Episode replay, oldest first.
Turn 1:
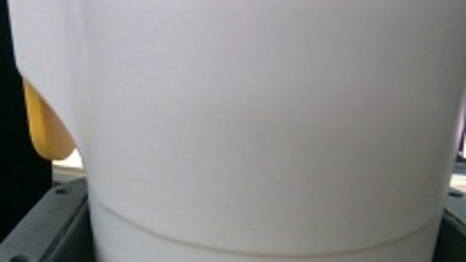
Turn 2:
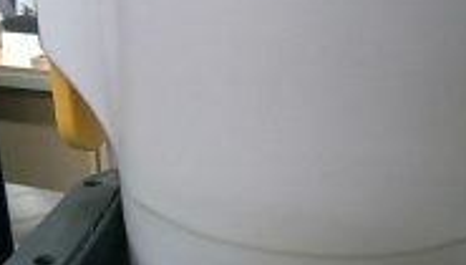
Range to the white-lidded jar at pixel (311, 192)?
About 0.058 m.

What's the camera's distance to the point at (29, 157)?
About 1.660 m.

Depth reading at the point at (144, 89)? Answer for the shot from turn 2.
About 0.063 m.

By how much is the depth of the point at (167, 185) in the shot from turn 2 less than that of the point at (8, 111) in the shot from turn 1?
1.066 m.

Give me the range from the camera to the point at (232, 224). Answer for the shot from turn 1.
About 0.060 m.

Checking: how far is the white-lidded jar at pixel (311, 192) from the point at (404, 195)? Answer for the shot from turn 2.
About 0.010 m.

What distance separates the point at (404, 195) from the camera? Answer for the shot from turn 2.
About 0.059 m.

